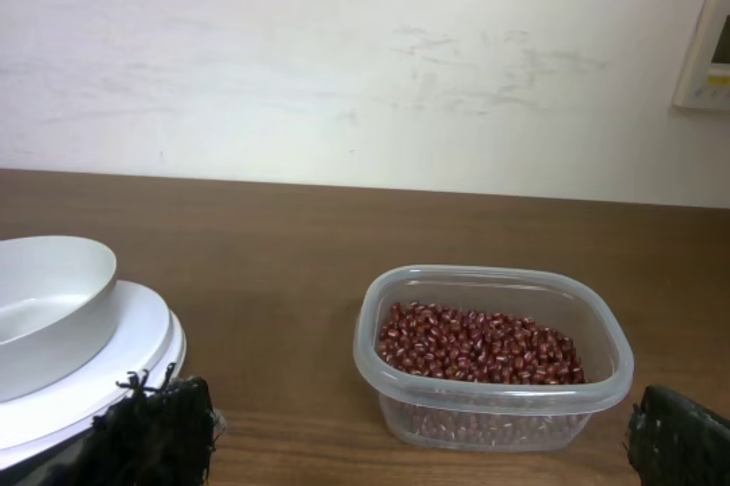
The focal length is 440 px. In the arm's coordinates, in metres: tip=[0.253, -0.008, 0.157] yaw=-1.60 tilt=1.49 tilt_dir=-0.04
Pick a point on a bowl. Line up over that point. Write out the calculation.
Bowl: at (58, 269)
Spot straight below the gripper: below the picture
Gap right in the picture ≈ -0.252 m
Gap up in the picture ≈ 0.185 m
Picture right, in the arm's axes = (cos(yaw), sin(yaw)) = (cos(-1.60), sin(-1.60)) = (-0.029, -1.000)
Picture up, in the arm's axes = (-sin(yaw), cos(yaw)) = (1.000, -0.029)
Move = gap right · picture right + gap up · picture up = -0.252 · (-0.029, -1.000) + 0.185 · (1.000, -0.029) = (0.192, 0.247) m
Goal = tip + move = (0.253, -0.008) + (0.192, 0.247) = (0.445, 0.239) m
Distance to move = √(0.192² + 0.247²) = 0.313 m
Lined up to begin with (within 0.02 m)? 0.313 ≥ 0.02, so no
